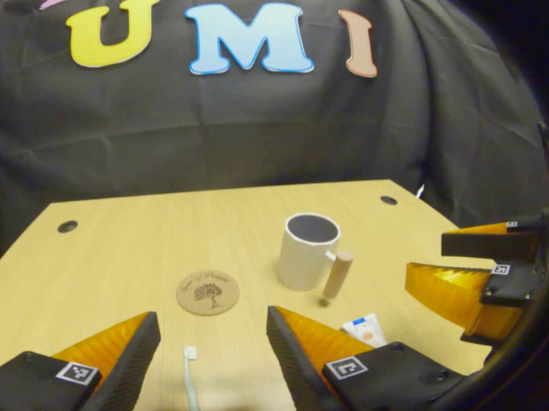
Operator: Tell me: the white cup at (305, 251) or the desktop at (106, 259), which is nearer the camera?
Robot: The white cup
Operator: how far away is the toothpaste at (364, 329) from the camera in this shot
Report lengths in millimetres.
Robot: 264 millimetres
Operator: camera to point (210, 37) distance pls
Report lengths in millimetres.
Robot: 575 millimetres
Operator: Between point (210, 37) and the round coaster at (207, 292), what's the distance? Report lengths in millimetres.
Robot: 831 millimetres
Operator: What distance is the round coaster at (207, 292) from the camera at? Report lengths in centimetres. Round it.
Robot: 33 centimetres
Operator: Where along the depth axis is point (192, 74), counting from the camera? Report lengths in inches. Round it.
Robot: 25 inches
